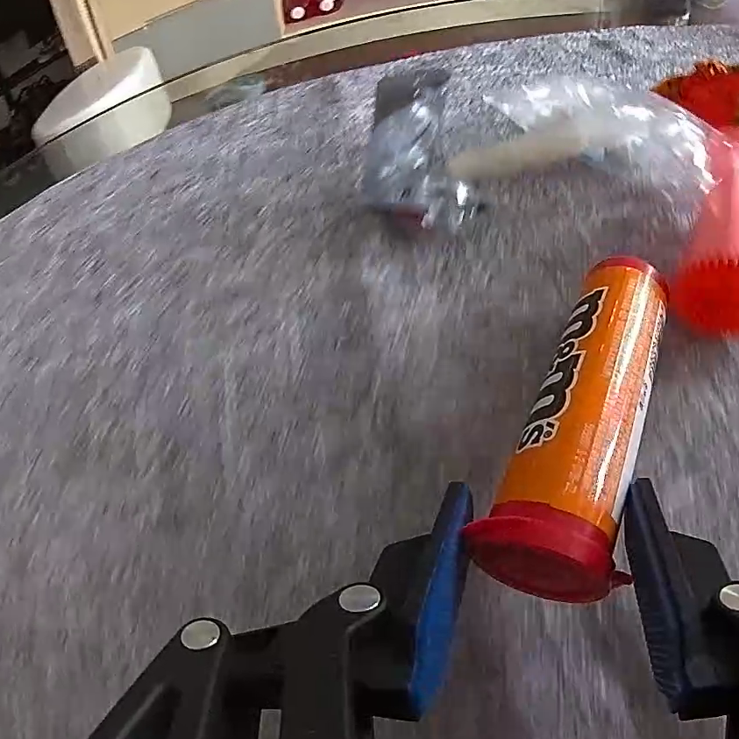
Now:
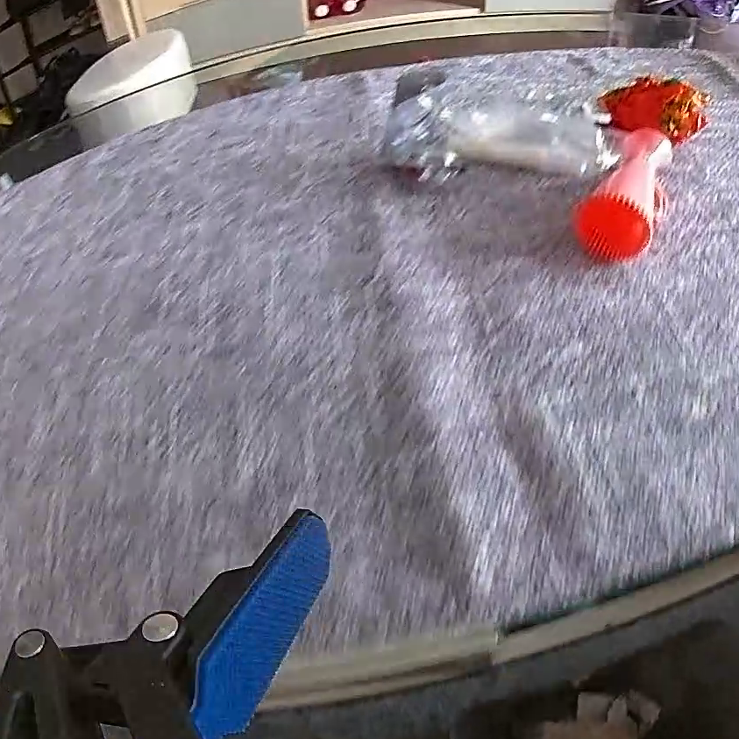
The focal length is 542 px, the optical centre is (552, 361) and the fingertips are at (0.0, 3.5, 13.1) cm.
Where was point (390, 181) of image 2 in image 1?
[380, 229]
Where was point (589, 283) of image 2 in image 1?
[686, 376]
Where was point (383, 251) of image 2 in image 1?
[380, 346]
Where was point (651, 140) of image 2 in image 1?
out of view
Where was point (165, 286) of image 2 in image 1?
[94, 408]
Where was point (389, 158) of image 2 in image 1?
[375, 194]
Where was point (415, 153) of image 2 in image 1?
[411, 186]
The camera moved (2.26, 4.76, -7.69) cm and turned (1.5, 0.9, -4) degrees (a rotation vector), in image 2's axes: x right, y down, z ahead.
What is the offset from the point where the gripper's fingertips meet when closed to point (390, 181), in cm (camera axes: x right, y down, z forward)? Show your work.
Match in image 1: (380, 229)
Lens distortion: too large to triangulate
Estimated depth ≈ 27.9 cm
Right of the camera ≈ -9.0 cm
Down from the camera ≈ -9.9 cm
From the fingertips = (right, down, depth) - fingertips = (-9.0, -9.9, 27.9) - (0.0, 3.5, 13.1) = (-9.0, -13.4, 14.8) cm
Between the fingers? no
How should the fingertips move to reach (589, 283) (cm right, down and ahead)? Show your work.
Match in image 1: (686, 376)
Lens distortion: small
With the camera's turn undone = (686, 376) rotated by (-1.5, -0.9, 4) degrees = (675, 399)
Parallax in y = 399 - 283 = 116 px
Pixels from centre = 399 - 361 = 38 px
Depth = (focal length · move down - pixels from centre · move ahead) / parallax = (542 · 4.76 - 38 · (-7.69)) / 116 = (2579.92 - (-292.22)) / 116 = 2872.14 / 116 = 24.8 cm
Right of the camera = (x - centre x) · depth / focal length = (589 - 552) · 24.8 / 542 = 1.7 cm
Down from the camera = (y - centre y) · depth / focal length = (283 - 361) · 24.8 / 542 = -3.6 cm
From the fingertips = (right, down, depth) - fingertips = (1.7, -3.6, 24.8) - (0.0, 3.5, 13.1) = (1.7, -7.1, 11.7) cm
Between the fingers? no
